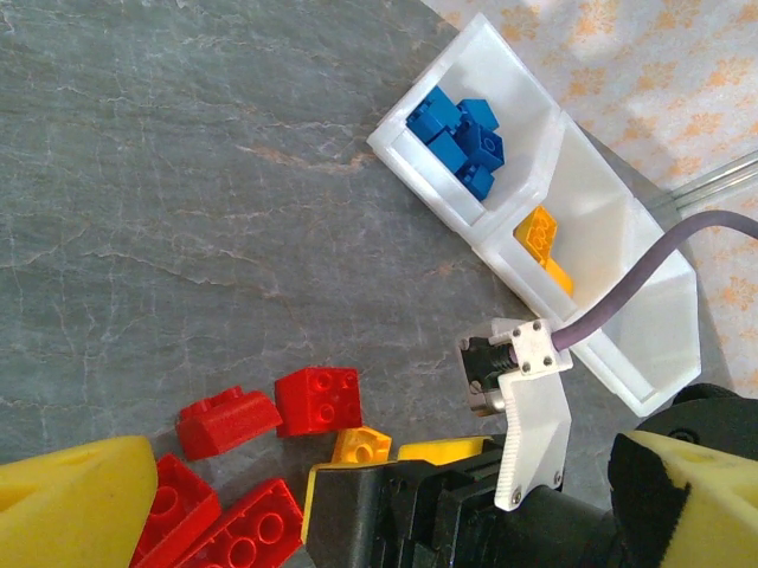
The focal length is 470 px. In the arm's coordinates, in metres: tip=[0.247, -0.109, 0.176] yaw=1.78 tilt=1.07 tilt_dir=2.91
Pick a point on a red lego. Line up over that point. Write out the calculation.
Red lego: pixel (316, 397)
Spot straight below the gripper: (175, 486)
Gap right in the image ≈ 0.057 m
Gap up in the image ≈ 0.043 m
Image right, in the arm's axes = (cos(yaw), sin(yaw)) = (cos(1.78), sin(1.78)) = (-0.208, 0.978)
Image up, in the arm's axes = (-sin(yaw), cos(yaw)) = (-0.978, -0.208)
Move = gap right × image right + gap up × image up = 0.057 × (-0.208, 0.978) + 0.043 × (-0.978, -0.208) = (-0.054, 0.047) m
Target = tip + move = (0.247, -0.109) + (-0.054, 0.047) = (0.193, -0.062) m
Distance to move = √((-0.054)² + 0.047²) = 0.072 m
Lined up before moving (within 0.02 m)? 0.072 ≥ 0.02, so no
